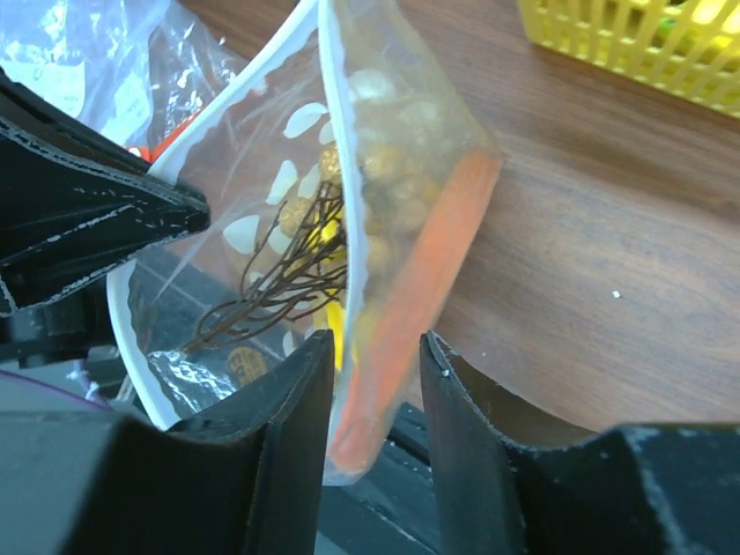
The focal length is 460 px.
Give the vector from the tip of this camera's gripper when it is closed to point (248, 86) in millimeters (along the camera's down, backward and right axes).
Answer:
(-91, -16, -47)

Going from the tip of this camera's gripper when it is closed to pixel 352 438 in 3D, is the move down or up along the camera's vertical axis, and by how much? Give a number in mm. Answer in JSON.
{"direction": "down", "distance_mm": 53}

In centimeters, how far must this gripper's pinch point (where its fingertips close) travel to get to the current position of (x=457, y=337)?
24.4

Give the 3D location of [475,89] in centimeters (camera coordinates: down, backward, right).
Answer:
(-16.3, -37.9, 8.1)

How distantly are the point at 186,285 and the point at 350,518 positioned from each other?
0.941 feet

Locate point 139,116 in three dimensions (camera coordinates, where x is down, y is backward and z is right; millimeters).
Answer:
(-160, -427, -228)

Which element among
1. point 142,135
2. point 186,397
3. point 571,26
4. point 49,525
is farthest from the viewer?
point 142,135

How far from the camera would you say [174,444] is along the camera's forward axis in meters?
0.041

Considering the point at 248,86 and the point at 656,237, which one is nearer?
the point at 248,86

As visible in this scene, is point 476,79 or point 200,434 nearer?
point 200,434

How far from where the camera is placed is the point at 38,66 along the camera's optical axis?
456mm

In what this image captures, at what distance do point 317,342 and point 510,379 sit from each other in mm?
278

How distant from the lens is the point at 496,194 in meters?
0.373

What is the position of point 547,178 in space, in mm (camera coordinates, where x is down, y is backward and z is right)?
(-85, -361, 134)

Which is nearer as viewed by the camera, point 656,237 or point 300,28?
point 300,28

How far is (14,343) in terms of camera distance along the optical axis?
0.346 m

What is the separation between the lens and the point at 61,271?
0.162 m

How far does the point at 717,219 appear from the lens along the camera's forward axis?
326 mm

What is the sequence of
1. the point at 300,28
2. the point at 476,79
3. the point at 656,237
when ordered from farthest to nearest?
the point at 476,79 > the point at 656,237 > the point at 300,28

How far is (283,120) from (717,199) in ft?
1.027

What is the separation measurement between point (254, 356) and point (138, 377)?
6.2cm

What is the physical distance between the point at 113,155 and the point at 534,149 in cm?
30.4

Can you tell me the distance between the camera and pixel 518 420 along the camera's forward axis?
76 millimetres

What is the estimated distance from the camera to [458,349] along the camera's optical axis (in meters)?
0.383

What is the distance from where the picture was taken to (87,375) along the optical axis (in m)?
0.500

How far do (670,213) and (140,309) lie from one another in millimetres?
355

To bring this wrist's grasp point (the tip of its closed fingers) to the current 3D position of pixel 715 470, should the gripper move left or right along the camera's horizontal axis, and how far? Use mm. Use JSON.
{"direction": "right", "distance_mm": 25}
